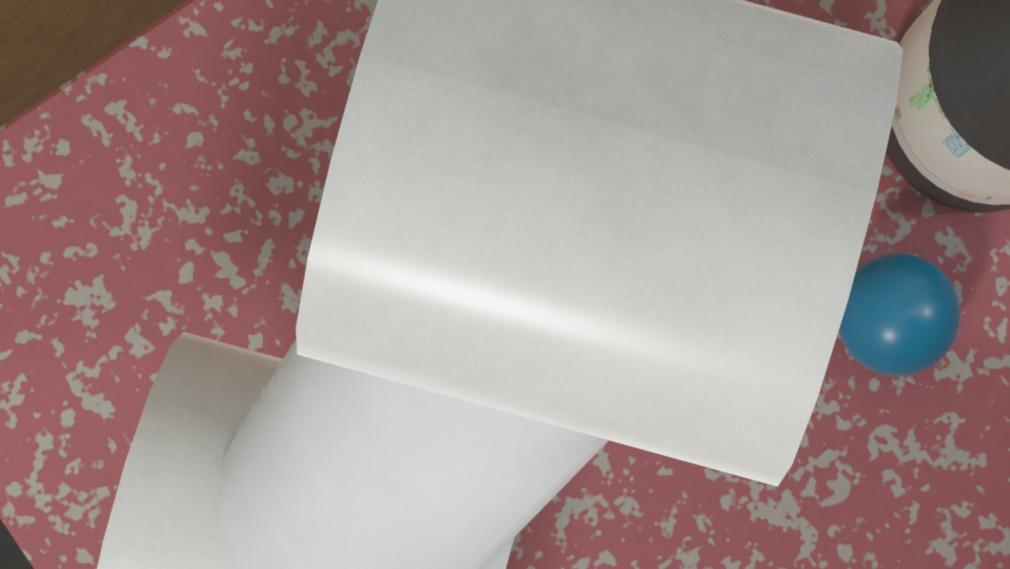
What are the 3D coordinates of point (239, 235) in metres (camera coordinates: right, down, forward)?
(-0.095, -0.018, 1.095)

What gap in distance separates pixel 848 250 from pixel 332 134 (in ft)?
1.541

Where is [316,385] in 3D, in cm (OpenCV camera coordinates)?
(-4.8, 2.6, 78.0)

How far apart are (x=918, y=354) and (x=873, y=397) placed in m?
0.041

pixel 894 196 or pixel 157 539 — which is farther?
pixel 894 196

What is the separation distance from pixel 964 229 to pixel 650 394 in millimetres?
447

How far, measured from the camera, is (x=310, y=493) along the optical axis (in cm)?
80.8

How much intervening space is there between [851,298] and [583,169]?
0.422 meters

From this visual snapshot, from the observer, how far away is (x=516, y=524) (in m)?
0.811

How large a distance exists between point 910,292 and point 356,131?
43.5cm

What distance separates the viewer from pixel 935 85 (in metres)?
0.940

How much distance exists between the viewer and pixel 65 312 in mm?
1094

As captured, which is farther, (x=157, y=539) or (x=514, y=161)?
(x=157, y=539)

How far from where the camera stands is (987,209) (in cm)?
107.5

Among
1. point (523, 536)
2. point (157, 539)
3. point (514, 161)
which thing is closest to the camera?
point (514, 161)

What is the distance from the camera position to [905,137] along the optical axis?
1035mm

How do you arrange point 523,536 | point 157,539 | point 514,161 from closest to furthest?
point 514,161
point 157,539
point 523,536

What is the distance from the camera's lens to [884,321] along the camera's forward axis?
105.0cm

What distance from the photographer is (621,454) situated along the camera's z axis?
109.0cm

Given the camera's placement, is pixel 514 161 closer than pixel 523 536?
Yes

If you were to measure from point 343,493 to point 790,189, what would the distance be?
193 mm

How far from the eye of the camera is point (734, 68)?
2.168 feet

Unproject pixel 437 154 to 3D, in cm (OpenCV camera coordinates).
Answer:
(-1.4, -2.7, 65.1)
